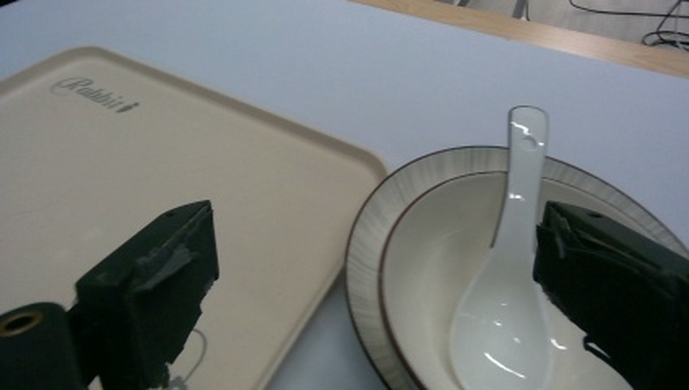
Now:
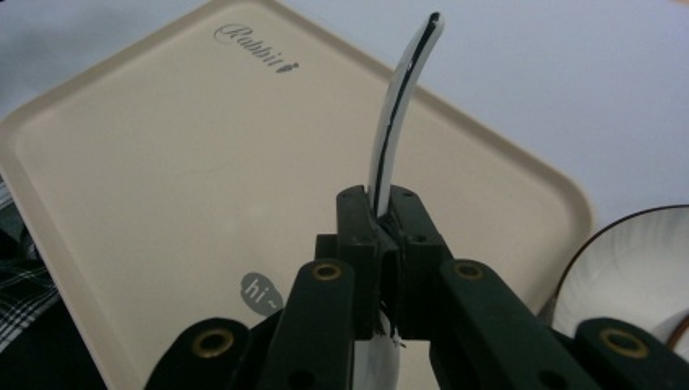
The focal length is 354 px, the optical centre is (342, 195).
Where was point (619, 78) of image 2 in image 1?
[411, 79]
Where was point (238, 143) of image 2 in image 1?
[73, 179]
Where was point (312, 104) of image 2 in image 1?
[151, 134]
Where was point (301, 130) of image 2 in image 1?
[139, 157]
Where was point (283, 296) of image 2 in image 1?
hidden
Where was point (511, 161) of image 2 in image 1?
[327, 150]
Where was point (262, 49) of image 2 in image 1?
[102, 95]
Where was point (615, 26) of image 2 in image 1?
[405, 44]
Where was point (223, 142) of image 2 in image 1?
[57, 180]
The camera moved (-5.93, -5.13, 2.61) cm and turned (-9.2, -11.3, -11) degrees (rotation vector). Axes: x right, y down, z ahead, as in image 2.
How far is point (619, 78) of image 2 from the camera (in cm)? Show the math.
Match in image 1: (411, 79)
Lens distortion: small
Without the rotation = (411, 79) rotated by (9.2, 11.3, 11) degrees = (525, 26)
Disparity in x = 525 - 619 = -94 px
Pixels from centre = 525 - 342 = 183 px
Depth = (focal length * move right - pixels from centre * move ahead) / disparity = (354 * (-5.93) - 183 * 2.61) / (-94) = (-2099.22 - 477.63) / (-94) = -2576.85 / (-94) = 27.4 cm
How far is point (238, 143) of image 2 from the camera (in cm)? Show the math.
Match in image 1: (73, 179)
Lens distortion: small
Without the rotation = (73, 179) rotated by (9.2, 11.3, 11) degrees = (176, 86)
Disparity in x = 176 - 238 = -62 px
Pixels from centre = 176 - 342 = -166 px
Depth = (focal length * move right - pixels from centre * move ahead) / disparity = (354 * (-5.93) - (-166) * 2.61) / (-62) = (-2099.22 - (-433.26)) / (-62) = -1665.96 / (-62) = 26.9 cm
